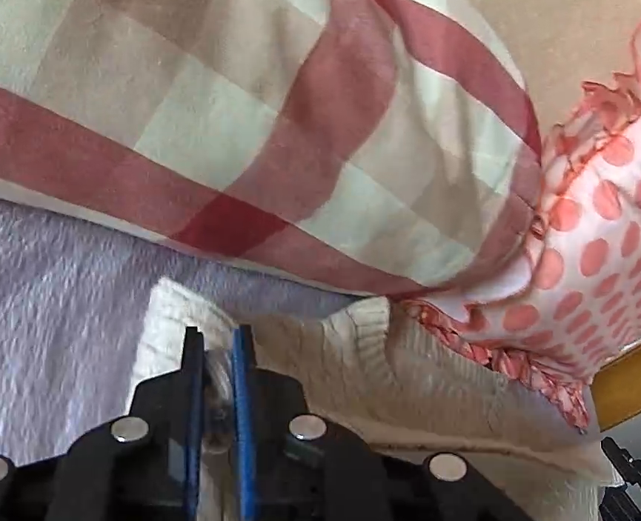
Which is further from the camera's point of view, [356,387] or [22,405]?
[356,387]

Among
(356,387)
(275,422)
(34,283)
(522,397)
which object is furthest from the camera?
(522,397)

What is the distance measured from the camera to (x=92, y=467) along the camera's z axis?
0.06 meters

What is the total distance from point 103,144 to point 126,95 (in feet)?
0.05

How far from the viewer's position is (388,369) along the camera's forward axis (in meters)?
0.26

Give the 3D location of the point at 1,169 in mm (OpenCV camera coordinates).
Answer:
(-91, -26, 106)

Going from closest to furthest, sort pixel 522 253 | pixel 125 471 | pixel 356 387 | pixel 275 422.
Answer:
pixel 125 471
pixel 275 422
pixel 356 387
pixel 522 253

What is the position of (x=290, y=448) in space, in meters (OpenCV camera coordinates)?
(-0.004, 0.036, 0.082)

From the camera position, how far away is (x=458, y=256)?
215mm

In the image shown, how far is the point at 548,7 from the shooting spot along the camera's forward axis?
269 mm

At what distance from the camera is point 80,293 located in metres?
0.15

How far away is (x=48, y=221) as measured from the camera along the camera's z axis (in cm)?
14.6

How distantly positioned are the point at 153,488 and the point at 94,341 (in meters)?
0.09

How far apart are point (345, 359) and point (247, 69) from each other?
0.16m

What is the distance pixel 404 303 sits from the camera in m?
0.29

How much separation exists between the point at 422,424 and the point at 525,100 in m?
0.19

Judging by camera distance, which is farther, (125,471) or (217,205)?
(217,205)

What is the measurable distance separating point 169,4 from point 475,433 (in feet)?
1.07

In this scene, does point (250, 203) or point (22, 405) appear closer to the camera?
point (22, 405)

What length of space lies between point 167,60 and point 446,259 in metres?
0.15

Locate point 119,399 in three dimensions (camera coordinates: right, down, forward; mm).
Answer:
(-67, 49, 140)

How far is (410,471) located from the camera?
3.15 inches

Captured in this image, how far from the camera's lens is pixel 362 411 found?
0.741 feet
